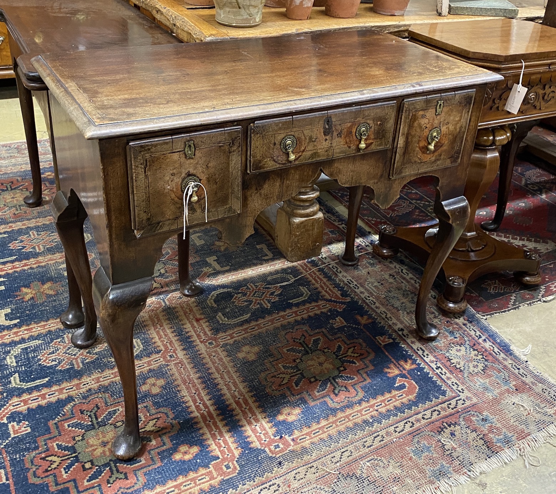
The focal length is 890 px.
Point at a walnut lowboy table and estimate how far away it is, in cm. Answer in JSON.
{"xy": [246, 150], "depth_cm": 169.5}
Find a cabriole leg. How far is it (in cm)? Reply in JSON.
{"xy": [122, 347], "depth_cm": 177.0}
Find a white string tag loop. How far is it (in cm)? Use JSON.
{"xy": [187, 203], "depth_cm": 167.7}
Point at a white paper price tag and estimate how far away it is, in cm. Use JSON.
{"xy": [516, 94], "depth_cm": 215.5}
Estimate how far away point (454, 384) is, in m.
2.144
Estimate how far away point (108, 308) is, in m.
1.692
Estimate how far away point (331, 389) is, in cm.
210.9
